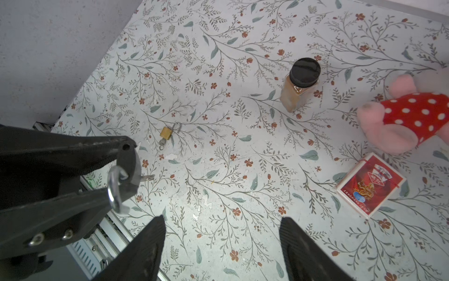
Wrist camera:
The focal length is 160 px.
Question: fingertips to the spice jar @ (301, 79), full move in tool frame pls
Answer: 4.9 inches to the right; 2.1 inches up; 7.6 inches forward.

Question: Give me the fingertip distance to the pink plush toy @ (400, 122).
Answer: 12.4 inches.

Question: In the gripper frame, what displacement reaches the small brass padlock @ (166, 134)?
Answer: 5.4 inches to the left; 3.2 inches down; 11.3 inches forward.

